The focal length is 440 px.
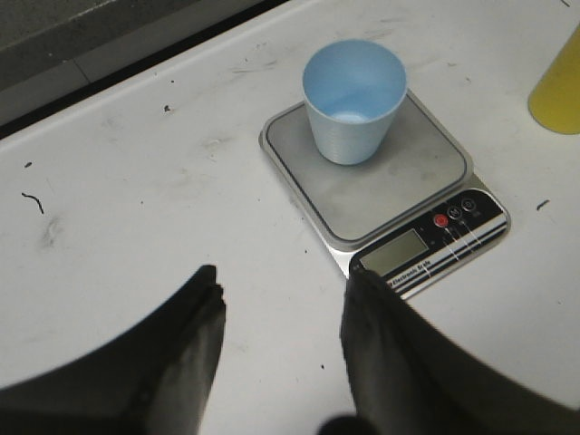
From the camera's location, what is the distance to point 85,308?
38.2cm

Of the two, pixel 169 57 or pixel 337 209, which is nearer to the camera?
pixel 337 209

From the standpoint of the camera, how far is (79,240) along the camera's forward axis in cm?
40.9

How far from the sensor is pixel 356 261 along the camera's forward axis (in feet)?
1.193

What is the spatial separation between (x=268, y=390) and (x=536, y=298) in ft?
0.747

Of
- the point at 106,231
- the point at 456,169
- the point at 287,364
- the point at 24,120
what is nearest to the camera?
the point at 287,364

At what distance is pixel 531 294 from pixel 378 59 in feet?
0.744

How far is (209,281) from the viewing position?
0.363ft

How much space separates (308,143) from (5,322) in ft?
0.986

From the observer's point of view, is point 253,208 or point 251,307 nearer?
point 251,307

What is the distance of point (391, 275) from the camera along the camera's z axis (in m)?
0.358

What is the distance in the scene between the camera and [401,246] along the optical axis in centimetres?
36.8

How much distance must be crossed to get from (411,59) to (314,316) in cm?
29.0

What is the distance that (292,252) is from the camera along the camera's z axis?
0.393 meters

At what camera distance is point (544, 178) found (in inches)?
16.11

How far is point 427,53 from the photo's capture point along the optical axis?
0.478 m

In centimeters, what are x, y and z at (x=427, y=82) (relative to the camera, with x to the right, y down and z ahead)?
(14.1, -11.8, 46.2)

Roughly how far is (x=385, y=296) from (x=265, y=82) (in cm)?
40.4

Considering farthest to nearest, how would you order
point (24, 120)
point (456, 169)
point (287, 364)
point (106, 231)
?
point (24, 120)
point (106, 231)
point (456, 169)
point (287, 364)

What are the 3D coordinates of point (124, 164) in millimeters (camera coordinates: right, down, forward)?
(-164, -32, 441)

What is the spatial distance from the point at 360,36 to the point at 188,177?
0.245 meters

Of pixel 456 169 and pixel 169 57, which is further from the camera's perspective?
pixel 169 57

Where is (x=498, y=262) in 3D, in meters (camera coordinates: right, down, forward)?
(0.176, 0.055, 0.378)
